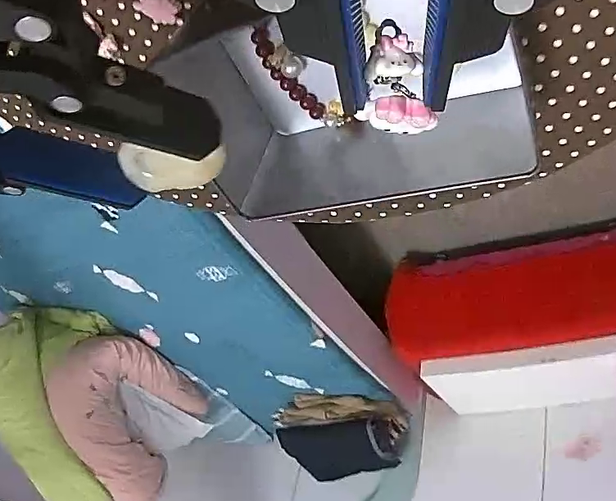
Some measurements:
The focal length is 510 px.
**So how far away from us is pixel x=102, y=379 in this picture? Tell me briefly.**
Depth: 129.2 cm.

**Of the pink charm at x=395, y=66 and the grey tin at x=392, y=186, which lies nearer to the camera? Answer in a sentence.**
The pink charm is the nearer one.

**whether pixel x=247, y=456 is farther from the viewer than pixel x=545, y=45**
Yes.

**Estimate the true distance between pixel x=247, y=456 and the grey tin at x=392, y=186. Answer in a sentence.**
It comes to 175.1 cm.

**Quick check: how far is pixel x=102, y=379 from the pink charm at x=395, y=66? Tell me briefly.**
Roughly 137.2 cm in a straight line.

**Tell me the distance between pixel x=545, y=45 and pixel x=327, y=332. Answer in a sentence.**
The distance is about 99.1 cm.

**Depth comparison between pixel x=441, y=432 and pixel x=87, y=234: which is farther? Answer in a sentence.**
I'd go with pixel x=441, y=432.

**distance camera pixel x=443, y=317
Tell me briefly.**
Roughly 127.6 cm from the viewpoint.

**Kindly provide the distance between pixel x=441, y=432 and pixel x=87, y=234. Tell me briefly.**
About 114.0 cm, straight-line.

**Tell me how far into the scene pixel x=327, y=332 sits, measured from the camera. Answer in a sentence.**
I'd say 115.3 cm.

